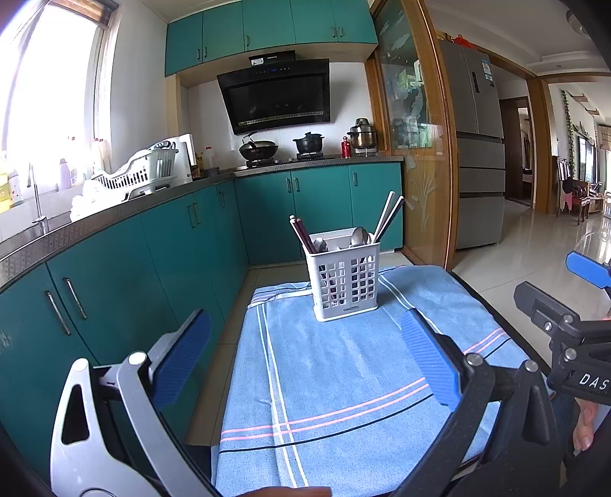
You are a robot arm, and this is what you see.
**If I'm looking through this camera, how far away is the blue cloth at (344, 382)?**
31.9 centimetres

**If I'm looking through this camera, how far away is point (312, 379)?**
33.4 centimetres

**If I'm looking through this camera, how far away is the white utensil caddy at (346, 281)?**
45.0 centimetres

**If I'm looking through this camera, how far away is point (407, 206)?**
171.6 centimetres

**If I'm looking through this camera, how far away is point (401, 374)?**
31.3 centimetres

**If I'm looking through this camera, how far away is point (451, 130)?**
98.9 centimetres

